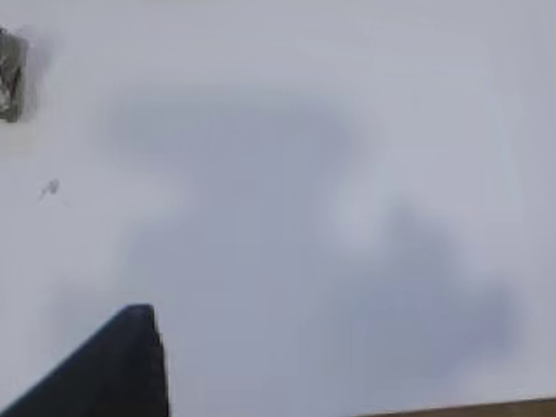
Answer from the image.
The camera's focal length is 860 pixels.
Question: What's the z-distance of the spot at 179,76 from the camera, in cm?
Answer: 35.1 centimetres.

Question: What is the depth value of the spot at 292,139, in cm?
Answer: 33.9 centimetres.

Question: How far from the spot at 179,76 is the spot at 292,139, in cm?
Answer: 5.3 centimetres.

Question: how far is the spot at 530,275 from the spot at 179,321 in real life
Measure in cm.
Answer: 13.1 centimetres.

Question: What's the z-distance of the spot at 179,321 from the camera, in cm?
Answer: 33.0 centimetres.

